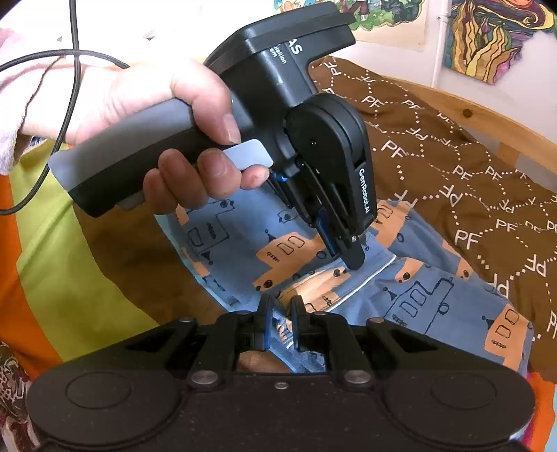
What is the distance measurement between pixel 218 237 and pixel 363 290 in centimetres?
13.6

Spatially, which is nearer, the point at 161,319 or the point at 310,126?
the point at 310,126

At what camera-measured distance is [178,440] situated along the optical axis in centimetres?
3.4

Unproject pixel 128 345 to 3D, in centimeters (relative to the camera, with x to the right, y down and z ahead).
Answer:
(-4.7, 3.3, 6.4)

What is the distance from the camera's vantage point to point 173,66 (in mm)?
106

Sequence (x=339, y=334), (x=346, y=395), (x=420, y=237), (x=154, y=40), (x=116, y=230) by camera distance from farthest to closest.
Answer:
(x=154, y=40) → (x=420, y=237) → (x=116, y=230) → (x=339, y=334) → (x=346, y=395)

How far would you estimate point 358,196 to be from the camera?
0.143 meters

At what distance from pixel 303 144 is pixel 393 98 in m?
0.373

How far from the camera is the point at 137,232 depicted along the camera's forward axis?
202 millimetres

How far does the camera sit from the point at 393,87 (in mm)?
399

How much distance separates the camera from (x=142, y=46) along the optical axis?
1295 millimetres

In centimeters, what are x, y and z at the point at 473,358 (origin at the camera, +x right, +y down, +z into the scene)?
(5.5, 3.4, 5.3)

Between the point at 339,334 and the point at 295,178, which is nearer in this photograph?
the point at 339,334

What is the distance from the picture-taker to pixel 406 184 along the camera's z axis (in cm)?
30.0

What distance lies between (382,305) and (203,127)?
185 millimetres

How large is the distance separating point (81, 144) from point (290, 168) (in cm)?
12.8

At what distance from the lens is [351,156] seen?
0.395 feet

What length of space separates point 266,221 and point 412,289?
15.4 cm

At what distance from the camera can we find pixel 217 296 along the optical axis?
19.3 cm

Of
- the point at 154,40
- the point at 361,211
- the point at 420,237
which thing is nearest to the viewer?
the point at 361,211

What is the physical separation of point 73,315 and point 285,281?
171 millimetres

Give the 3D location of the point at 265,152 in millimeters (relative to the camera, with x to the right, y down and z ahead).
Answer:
(-10, -54, 156)
